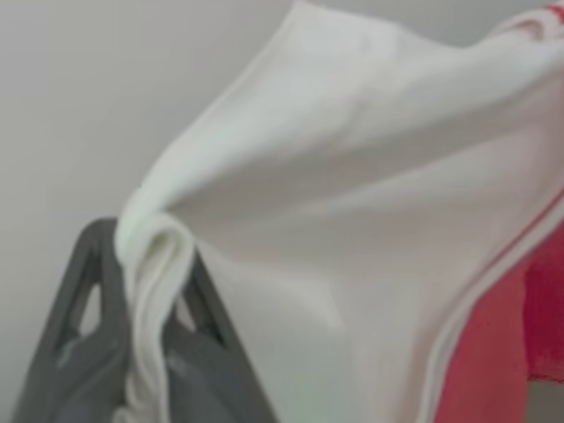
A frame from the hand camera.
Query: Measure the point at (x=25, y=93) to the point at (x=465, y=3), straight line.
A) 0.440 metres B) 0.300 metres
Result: B)
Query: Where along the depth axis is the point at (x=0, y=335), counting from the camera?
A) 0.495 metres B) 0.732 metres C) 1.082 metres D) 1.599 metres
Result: A)
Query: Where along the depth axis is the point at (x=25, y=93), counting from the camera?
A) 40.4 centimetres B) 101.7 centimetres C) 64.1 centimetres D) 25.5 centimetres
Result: A)
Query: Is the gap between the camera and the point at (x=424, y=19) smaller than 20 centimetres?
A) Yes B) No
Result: B)
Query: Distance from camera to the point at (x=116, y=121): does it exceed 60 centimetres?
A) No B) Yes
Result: A)
